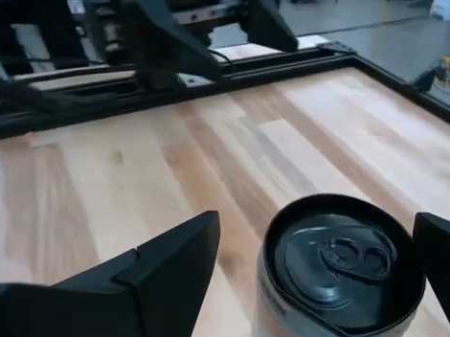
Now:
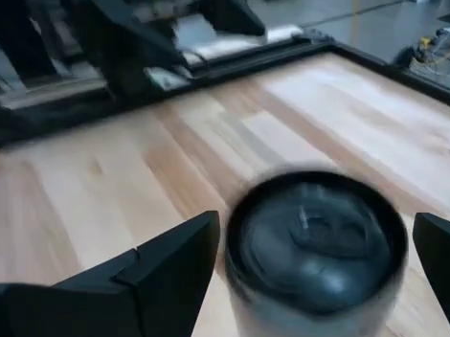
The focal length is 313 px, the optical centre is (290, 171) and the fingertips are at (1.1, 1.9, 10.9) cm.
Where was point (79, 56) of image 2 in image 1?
[117, 52]
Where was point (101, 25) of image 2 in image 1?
[145, 27]
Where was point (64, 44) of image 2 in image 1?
[107, 40]
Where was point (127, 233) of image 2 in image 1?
[143, 225]
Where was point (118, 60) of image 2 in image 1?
[154, 60]
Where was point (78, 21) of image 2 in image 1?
[122, 20]
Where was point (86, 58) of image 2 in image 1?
[124, 54]
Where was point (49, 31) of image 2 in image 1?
[95, 26]
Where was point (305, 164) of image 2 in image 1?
[318, 176]
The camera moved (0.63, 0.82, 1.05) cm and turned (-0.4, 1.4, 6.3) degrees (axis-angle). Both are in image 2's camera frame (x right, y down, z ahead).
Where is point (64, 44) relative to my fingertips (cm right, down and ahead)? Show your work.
Match in image 1: (107, 40)
Lens distortion: small
Without the rotation = (107, 40) rotated by (0.4, -1.4, -6.3) degrees = (82, 57)
Disparity in x = 82 − 64 = 18 px
Pixels from centre = 82 − 290 = -208 px
Depth = (focal length × move right − pixels from centre × move ahead) ÷ disparity = (313 × 0.63 − (-208) × 1.05) ÷ 18 = (197.19 − (-218.4)) ÷ 18 = 415.59 ÷ 18 = 23.1 cm
Right of the camera ≈ -16.9 cm
Down from the camera ≈ -9.5 cm
Offset = (right, down, depth) − fingertips = (-16.9, -9.5, 23.1) − (1.1, 1.9, 10.9) = (-18.0, -11.4, 12.2) cm
Would closing now pinch that exact spot? no
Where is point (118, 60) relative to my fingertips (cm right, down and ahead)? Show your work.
Match in image 1: (154, 60)
Lens distortion: small
Without the rotation = (154, 60) rotated by (0.4, -1.4, -6.3) degrees = (133, 72)
Disparity in x = 133 − 118 = 15 px
Pixels from centre = 133 − 290 = -157 px
Depth = (focal length × move right − pixels from centre × move ahead) ÷ disparity = (313 × 0.63 − (-157) × 1.05) ÷ 15 = (197.19 − (-164.85)) ÷ 15 = 362.04 ÷ 15 = 24.1 cm
Right of the camera ≈ -13.5 cm
Down from the camera ≈ -8.6 cm
Offset = (right, down, depth) − fingertips = (-13.5, -8.6, 24.1) − (1.1, 1.9, 10.9) = (-14.6, -10.5, 13.2) cm
Would closing now pinch that exact spot? no
